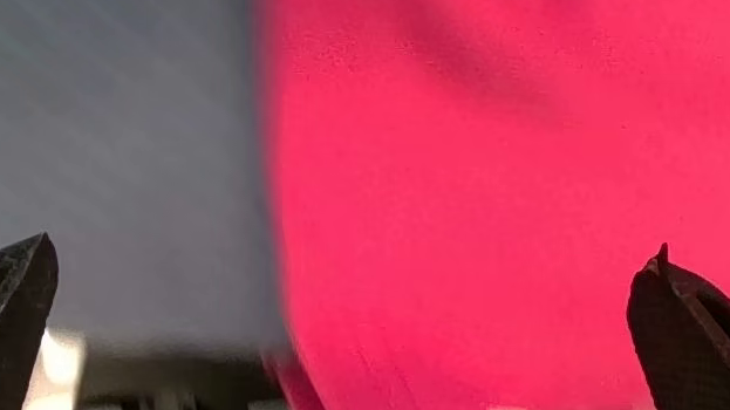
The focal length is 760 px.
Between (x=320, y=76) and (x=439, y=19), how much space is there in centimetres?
2.5

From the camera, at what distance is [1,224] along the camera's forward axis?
0.489 feet

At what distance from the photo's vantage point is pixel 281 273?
0.172 m

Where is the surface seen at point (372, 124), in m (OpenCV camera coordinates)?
(0.001, -0.016, 0.158)

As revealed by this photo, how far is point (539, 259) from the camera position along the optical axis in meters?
0.184

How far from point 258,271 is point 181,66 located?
51 millimetres

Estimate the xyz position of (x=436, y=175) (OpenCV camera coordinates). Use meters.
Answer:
(0.014, -0.006, 0.167)

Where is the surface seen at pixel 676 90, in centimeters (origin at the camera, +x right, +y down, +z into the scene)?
(6.4, -2.3, 17.1)

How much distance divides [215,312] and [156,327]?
0.050 feet

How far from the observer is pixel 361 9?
145 millimetres

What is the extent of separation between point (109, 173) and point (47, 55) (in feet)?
0.084

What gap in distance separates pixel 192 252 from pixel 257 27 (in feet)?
0.167

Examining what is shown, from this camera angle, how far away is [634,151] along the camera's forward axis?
0.175 meters

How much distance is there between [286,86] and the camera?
14.9cm

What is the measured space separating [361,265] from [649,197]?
0.219 feet

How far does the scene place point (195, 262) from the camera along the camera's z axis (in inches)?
6.54

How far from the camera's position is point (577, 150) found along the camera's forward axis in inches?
6.76

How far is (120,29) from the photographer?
0.440ft
